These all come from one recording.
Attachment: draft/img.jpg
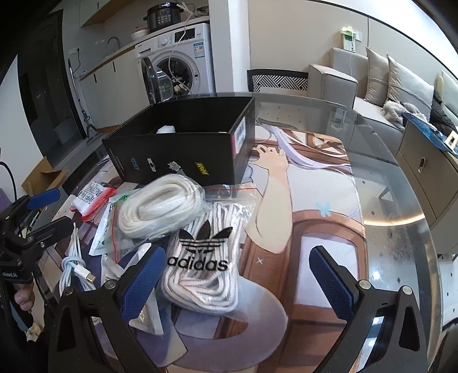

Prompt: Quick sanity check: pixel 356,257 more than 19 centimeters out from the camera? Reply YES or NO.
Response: NO.

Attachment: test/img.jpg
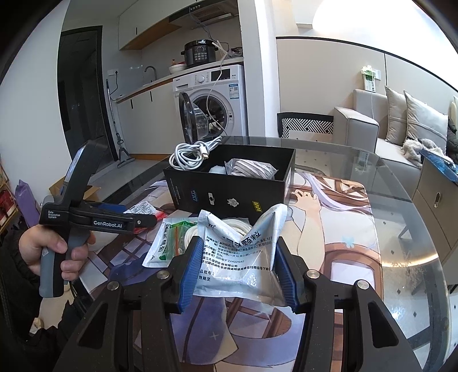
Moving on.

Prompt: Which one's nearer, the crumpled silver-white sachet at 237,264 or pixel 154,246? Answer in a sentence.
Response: Looking at the crumpled silver-white sachet at 237,264 and pixel 154,246, the camera sits closer to the crumpled silver-white sachet at 237,264.

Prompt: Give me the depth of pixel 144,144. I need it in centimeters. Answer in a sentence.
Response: The range from the camera to pixel 144,144 is 181.8 centimeters.

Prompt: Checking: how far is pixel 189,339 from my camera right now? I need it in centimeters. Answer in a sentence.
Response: In this image, the depth of pixel 189,339 is roughly 11.3 centimeters.

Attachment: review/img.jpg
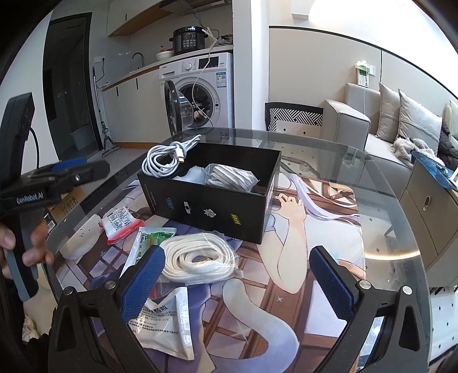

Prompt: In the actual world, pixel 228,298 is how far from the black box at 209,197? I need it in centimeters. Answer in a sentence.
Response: From pixel 228,298 to the black box at 209,197 it is 10.8 centimeters.

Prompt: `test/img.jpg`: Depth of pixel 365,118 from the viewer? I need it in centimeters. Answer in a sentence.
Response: Pixel 365,118 has a depth from the camera of 69.1 centimeters.

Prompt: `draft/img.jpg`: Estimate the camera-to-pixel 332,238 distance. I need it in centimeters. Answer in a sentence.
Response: Measured from the camera, pixel 332,238 is 14.3 centimeters away.

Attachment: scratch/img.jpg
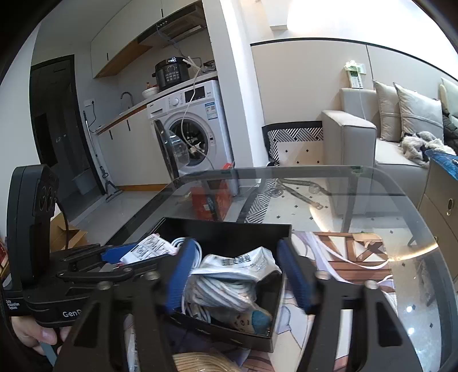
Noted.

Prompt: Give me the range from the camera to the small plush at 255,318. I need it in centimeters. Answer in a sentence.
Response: Measured from the camera, the small plush at 255,318 is 11.5 centimeters away.

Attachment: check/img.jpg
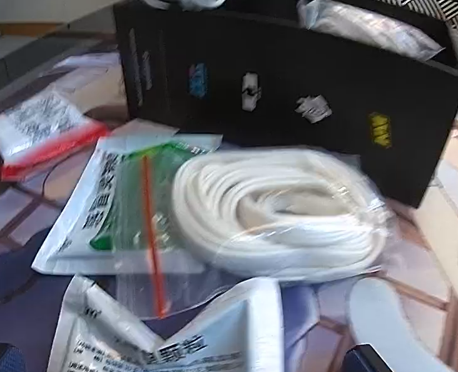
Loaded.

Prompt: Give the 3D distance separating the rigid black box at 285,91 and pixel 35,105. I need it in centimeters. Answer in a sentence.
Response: The vector from the rigid black box at 285,91 to pixel 35,105 has a length of 14.0 centimeters.

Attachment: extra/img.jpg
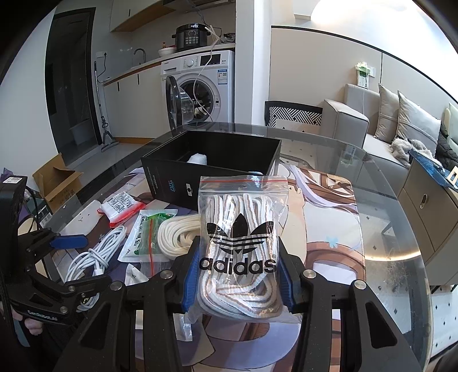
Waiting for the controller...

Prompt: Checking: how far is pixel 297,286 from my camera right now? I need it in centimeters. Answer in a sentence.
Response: Relative to the camera, pixel 297,286 sits at a depth of 7.1 centimeters.

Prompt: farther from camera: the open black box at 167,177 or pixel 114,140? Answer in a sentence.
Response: Of the open black box at 167,177 and pixel 114,140, the one sitting further away is pixel 114,140.

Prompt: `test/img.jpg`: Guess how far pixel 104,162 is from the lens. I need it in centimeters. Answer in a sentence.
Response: In camera coordinates, pixel 104,162 has a depth of 192.1 centimeters.

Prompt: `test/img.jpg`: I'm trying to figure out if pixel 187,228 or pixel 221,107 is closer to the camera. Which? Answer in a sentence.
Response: Between pixel 187,228 and pixel 221,107, the one that comes first in depth is pixel 187,228.

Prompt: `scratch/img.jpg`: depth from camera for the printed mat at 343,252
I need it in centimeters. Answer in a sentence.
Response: The distance from the camera to the printed mat at 343,252 is 20.6 centimeters.

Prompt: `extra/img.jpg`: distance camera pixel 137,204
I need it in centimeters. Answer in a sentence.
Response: Pixel 137,204 is at a depth of 22.5 centimeters.

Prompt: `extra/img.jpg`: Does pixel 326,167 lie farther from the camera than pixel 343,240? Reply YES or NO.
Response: YES.

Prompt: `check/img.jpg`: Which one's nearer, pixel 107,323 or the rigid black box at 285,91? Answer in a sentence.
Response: When pixel 107,323 and the rigid black box at 285,91 are compared by distance to the camera, the closer is pixel 107,323.

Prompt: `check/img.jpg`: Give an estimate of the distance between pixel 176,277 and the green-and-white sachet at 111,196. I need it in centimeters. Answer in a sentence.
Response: The estimated distance from the green-and-white sachet at 111,196 to pixel 176,277 is 5.6 centimeters.

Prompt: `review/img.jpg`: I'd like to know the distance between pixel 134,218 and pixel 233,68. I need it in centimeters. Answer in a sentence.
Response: Measured point to point, pixel 134,218 and pixel 233,68 are 112.4 centimeters apart.

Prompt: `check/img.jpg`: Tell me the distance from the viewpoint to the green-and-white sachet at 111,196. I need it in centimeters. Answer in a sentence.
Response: The distance between the lens and the green-and-white sachet at 111,196 is 16.3 centimeters.

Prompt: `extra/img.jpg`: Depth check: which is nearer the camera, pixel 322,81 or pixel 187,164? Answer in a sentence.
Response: Of pixel 322,81 and pixel 187,164, the camera is closer to pixel 187,164.

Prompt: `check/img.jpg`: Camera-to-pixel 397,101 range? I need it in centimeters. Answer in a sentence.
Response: Pixel 397,101 appears at a camera distance of 15.2 centimeters.

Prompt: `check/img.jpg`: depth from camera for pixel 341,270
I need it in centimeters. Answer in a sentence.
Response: Pixel 341,270 is at a depth of 13.4 centimeters.

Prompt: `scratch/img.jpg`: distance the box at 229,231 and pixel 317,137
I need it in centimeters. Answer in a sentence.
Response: From the box at 229,231 to pixel 317,137 it is 145.9 centimeters.

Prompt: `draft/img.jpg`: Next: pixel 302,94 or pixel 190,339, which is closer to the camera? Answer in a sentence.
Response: Between pixel 302,94 and pixel 190,339, the one closer to the camera is pixel 190,339.

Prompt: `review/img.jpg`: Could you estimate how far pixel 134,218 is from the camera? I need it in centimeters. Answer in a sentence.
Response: From where the picture was taken, pixel 134,218 is about 22.5 centimeters away.

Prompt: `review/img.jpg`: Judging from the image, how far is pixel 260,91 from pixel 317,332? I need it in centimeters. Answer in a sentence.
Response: Going straight from pixel 260,91 to pixel 317,332 covers 140.5 centimeters.

